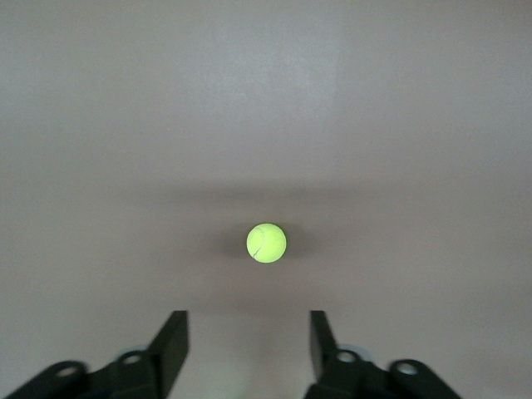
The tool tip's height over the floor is 40.0 cm.
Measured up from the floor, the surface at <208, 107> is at 0.0 cm.
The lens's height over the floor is 54.5 cm.
